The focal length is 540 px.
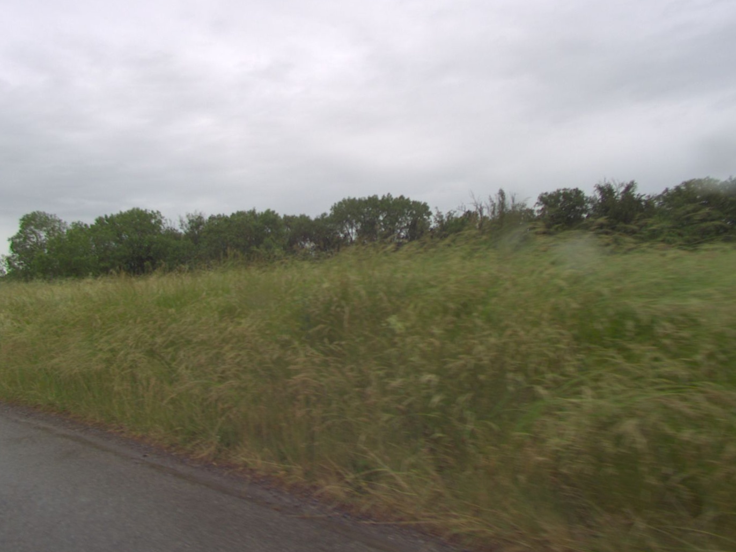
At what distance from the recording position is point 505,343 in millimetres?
4598

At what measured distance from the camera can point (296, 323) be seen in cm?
583

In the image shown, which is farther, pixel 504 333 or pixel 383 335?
pixel 383 335

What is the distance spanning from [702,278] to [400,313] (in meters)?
2.41

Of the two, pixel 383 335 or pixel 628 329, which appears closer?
pixel 628 329

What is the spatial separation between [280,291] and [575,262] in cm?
317

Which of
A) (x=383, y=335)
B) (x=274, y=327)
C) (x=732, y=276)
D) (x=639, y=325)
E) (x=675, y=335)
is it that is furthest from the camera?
(x=274, y=327)

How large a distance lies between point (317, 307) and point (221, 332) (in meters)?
1.67

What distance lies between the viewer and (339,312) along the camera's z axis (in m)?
5.59

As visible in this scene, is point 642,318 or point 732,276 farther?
point 732,276

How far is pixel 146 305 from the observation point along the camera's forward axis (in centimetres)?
796

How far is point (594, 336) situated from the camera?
3.89m

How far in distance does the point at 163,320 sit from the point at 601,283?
5.39 meters

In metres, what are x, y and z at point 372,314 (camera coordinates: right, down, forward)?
(0.03, 0.37, 5.41)

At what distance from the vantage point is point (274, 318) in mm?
5768

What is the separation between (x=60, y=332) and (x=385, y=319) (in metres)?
4.95

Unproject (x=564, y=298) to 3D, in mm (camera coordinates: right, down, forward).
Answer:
(1600, 178, 4602)

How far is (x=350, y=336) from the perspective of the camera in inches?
210

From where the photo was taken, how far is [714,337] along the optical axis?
10.8ft

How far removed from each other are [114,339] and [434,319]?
13.0ft

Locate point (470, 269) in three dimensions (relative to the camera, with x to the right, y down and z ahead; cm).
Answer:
(98, -6, 536)

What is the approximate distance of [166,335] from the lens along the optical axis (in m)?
6.67

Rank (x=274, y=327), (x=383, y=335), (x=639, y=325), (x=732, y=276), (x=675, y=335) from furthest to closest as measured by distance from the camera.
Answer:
1. (x=274, y=327)
2. (x=383, y=335)
3. (x=732, y=276)
4. (x=639, y=325)
5. (x=675, y=335)
